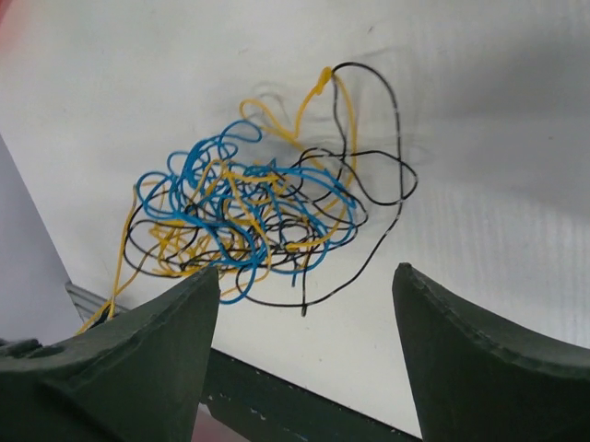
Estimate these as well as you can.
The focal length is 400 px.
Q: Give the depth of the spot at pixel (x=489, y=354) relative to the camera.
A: approx. 6.9 cm
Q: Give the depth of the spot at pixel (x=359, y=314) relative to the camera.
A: approx. 26.1 cm
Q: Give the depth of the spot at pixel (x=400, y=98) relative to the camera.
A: approx. 18.4 cm
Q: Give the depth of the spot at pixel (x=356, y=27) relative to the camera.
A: approx. 18.4 cm
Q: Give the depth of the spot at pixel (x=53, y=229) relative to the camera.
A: approx. 67.6 cm
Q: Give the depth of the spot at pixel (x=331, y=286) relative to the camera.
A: approx. 26.9 cm
